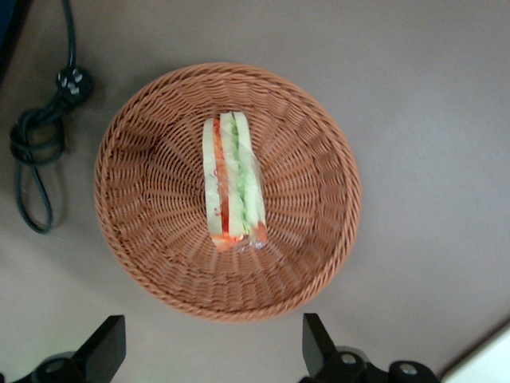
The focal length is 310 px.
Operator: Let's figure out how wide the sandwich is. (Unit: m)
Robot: 0.052 m
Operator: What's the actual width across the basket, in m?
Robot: 0.288 m
